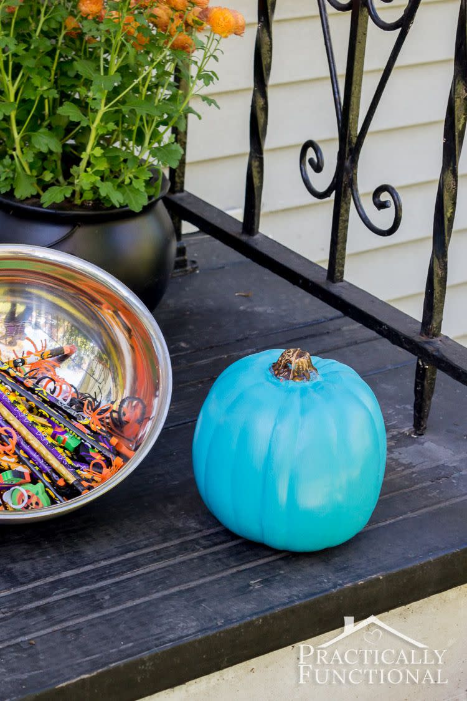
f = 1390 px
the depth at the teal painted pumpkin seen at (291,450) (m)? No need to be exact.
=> Roughly 1.56 m.
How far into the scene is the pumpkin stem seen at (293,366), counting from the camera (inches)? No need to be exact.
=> 63 in.
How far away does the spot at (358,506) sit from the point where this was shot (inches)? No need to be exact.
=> The depth is 63 in.
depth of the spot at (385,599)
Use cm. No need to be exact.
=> Depth: 162 cm.
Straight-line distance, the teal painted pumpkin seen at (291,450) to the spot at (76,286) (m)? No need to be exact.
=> About 0.38 m.
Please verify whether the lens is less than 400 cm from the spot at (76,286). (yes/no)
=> Yes
